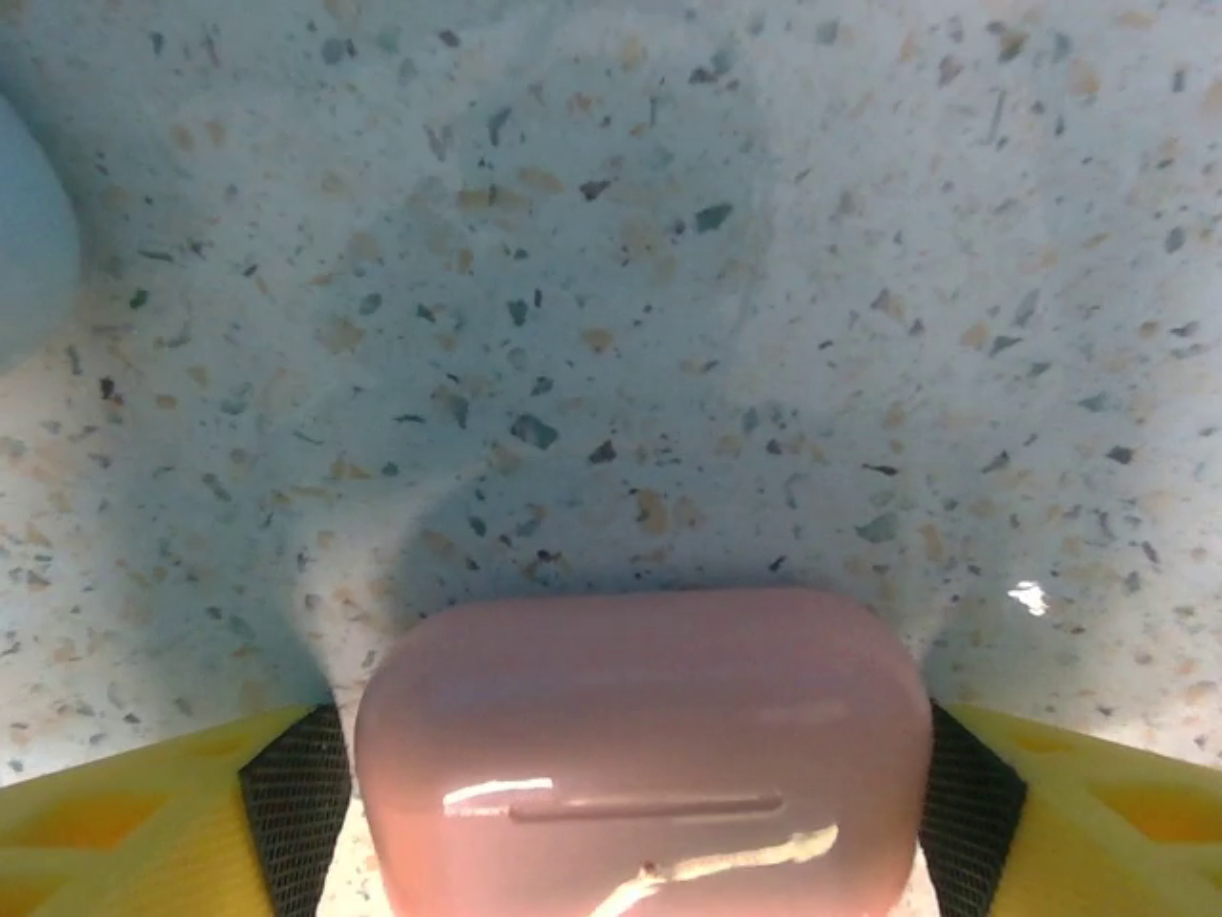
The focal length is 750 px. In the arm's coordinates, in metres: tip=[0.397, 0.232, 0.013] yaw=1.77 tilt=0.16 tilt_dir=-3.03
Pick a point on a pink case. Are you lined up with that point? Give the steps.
Pink case: pixel (638, 746)
Spot straight below the gripper: (624, 743)
Gap right in the picture ≈ 0.000 m
Gap up in the picture ≈ 0.016 m
Picture right, in the arm's axes = (cos(yaw), sin(yaw)) = (cos(1.77), sin(1.77)) = (-0.198, 0.980)
Picture up, in the arm's axes = (-sin(yaw), cos(yaw)) = (-0.980, -0.198)
Move = gap right × picture right + gap up × picture up = 0.000 × (-0.198, 0.980) + 0.016 × (-0.980, -0.198) = (-0.016, -0.003) m
New position = tip + move = (0.397, 0.232) + (-0.016, -0.003) = (0.381, 0.229) m
Distance to move = √((-0.016)² + (-0.003)²) = 0.016 m
Lined up (within 0.02 m)? 0.016 < 0.02, so yes
